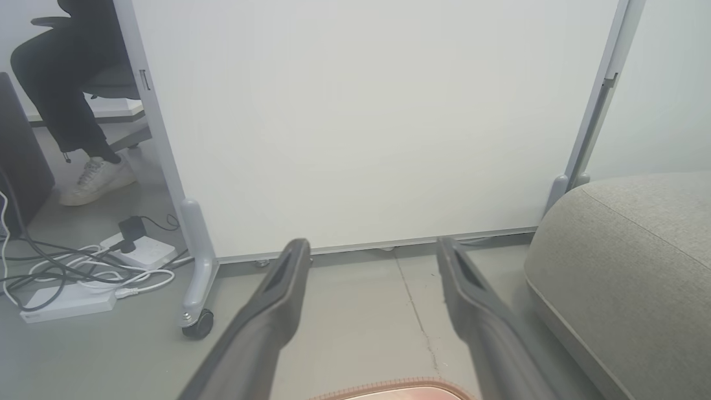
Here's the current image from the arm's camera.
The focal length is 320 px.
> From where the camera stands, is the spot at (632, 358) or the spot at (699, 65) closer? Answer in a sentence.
The spot at (632, 358) is nearer.
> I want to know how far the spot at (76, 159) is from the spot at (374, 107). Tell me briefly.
124.1 cm
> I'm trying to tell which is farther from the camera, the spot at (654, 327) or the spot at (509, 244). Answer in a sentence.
The spot at (509, 244) lies farther out.
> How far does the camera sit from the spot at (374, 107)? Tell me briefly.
Depth: 65.7 cm.
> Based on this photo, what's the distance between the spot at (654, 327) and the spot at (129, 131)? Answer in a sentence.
I get 187.7 cm.
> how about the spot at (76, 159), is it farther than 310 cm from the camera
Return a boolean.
False
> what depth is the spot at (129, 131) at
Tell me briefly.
150.1 cm or so.
